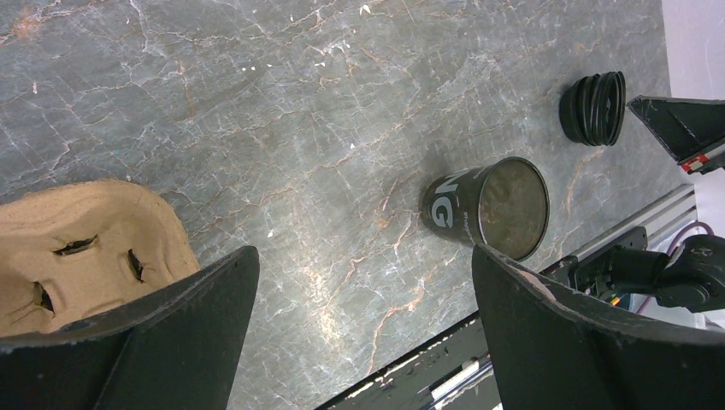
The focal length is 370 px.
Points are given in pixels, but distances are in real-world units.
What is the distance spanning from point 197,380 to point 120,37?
253 mm

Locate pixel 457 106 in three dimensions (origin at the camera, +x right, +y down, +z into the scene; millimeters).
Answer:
(96, -107, 395)

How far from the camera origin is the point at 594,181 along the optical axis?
52.8cm

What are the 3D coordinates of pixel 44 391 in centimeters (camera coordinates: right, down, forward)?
(-4.7, 2.7, 5.3)

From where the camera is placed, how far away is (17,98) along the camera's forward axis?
0.22 m

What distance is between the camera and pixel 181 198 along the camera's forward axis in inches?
10.55

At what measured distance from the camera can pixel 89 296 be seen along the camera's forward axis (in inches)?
8.30

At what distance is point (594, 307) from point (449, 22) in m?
0.37

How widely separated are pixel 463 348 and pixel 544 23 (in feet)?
1.34

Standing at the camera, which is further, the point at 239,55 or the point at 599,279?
the point at 599,279

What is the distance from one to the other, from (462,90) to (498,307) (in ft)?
1.07

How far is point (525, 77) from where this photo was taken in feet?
1.47

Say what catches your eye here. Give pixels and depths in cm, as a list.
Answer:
- moulded-pulp carrier (85, 248): 20.9 cm

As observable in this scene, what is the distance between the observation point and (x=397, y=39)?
1.164 ft

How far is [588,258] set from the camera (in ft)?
1.69

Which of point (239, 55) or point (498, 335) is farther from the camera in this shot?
point (239, 55)

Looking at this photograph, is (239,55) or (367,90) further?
(367,90)

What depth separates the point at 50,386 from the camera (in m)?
0.05
